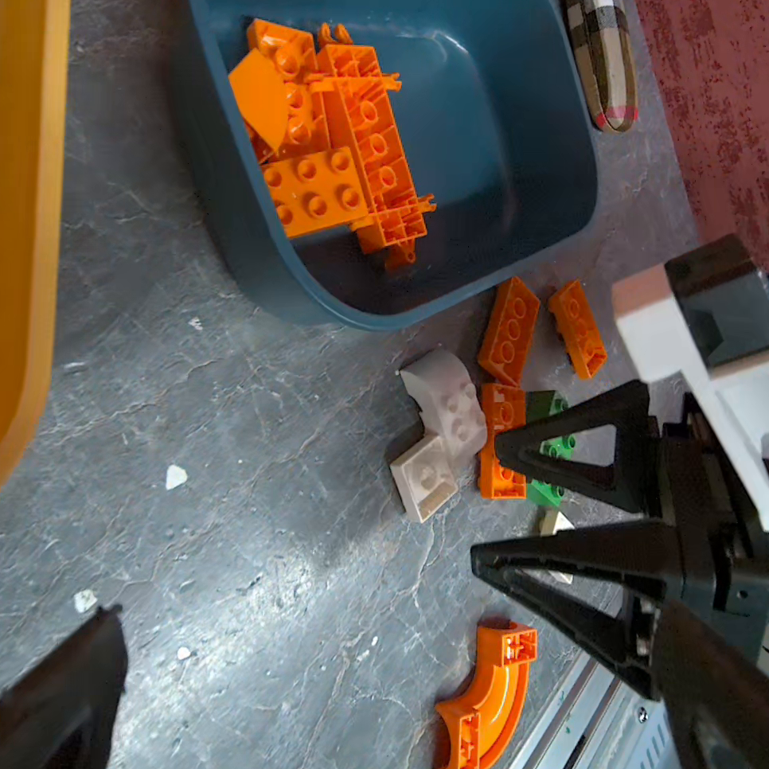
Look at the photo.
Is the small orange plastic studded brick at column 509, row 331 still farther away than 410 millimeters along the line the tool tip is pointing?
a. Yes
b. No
b
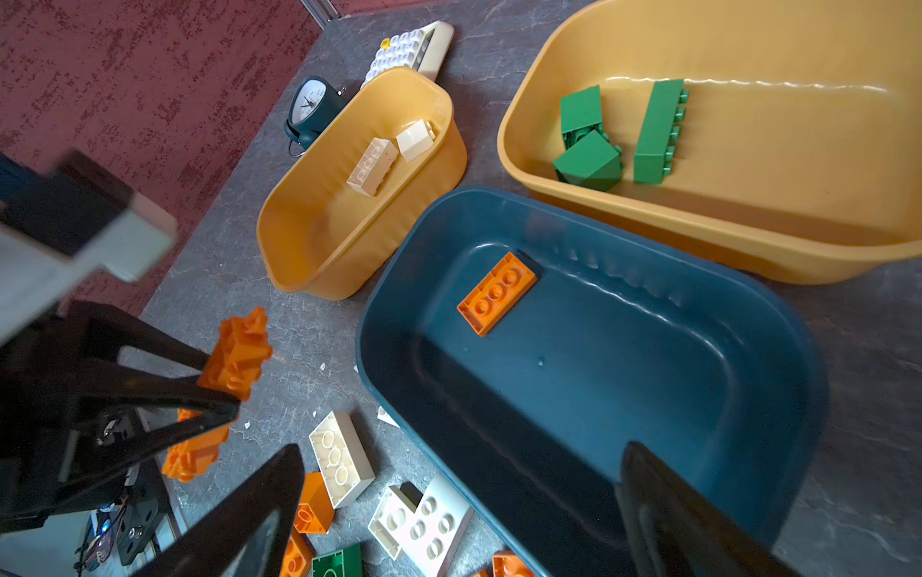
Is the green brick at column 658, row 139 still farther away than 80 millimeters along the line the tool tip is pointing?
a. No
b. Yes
b
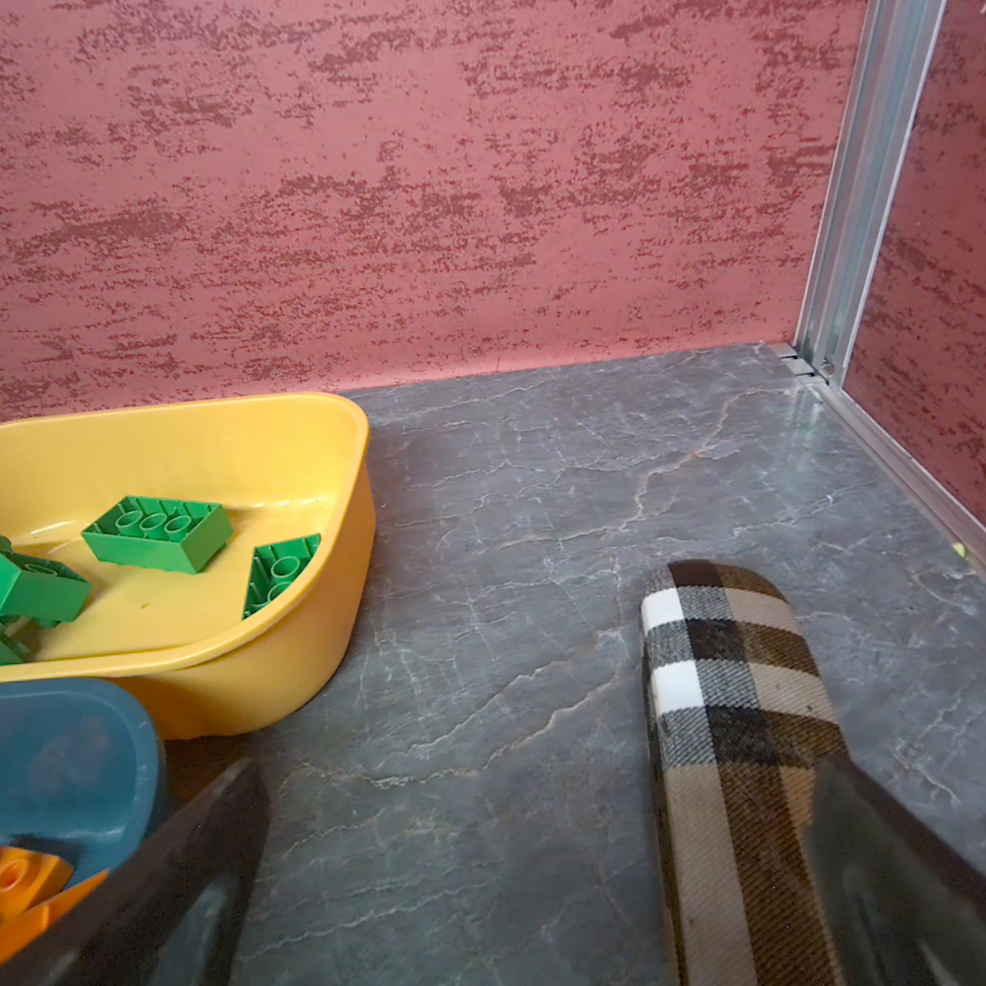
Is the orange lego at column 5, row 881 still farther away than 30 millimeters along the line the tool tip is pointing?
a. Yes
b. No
a
